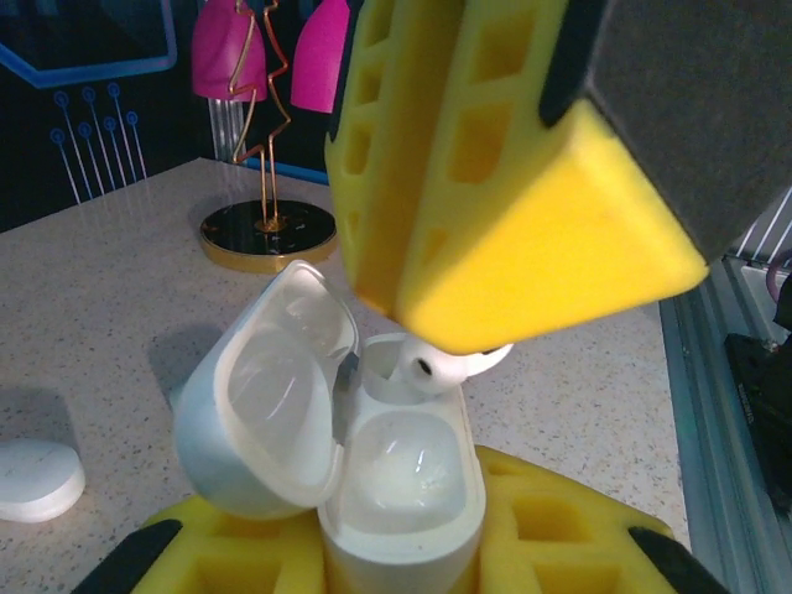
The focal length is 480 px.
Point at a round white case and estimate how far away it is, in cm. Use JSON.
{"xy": [35, 477], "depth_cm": 26.4}
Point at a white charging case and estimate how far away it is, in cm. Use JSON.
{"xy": [396, 489], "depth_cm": 6.5}
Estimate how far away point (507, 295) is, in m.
0.06
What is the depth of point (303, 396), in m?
0.07
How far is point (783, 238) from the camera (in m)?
0.59
